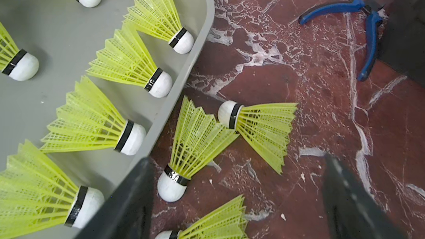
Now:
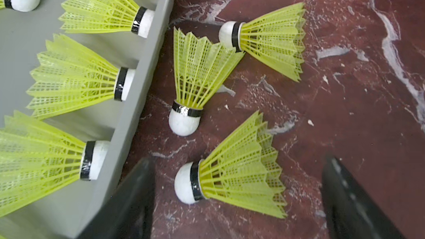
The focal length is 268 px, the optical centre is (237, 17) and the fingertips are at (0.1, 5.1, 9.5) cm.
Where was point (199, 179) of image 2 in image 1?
out of view
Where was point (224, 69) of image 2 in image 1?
[220, 146]
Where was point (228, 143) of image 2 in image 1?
[210, 221]
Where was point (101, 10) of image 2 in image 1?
[126, 64]
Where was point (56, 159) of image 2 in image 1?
[51, 197]
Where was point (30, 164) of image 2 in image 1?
[28, 197]
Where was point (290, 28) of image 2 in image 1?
[284, 125]
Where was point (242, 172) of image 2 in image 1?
out of view
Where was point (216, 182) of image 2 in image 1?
out of view
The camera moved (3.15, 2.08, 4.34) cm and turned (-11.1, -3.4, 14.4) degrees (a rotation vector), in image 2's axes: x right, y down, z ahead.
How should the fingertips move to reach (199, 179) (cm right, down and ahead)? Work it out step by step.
In image 1: out of view, so can't triangulate
Estimated depth ~ 19.4 cm
Right of the camera ~ -2.7 cm
Down from the camera ~ 10.9 cm
Offset = (right, down, depth) - fingertips = (-2.7, 10.9, 19.4) - (0.1, 5.1, 9.5) = (-2.8, 5.8, 9.9) cm
Between the fingers? no
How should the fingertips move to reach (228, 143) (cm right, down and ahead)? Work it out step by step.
In image 1: (210, 221)
Lens distortion: small, but non-square pixels can throw off triangulation
Estimated depth ~ 19.5 cm
Right of the camera ~ -0.6 cm
Down from the camera ~ 8.6 cm
Offset = (right, down, depth) - fingertips = (-0.6, 8.6, 19.5) - (0.1, 5.1, 9.5) = (-0.7, 3.5, 10.0) cm
Between the fingers? no
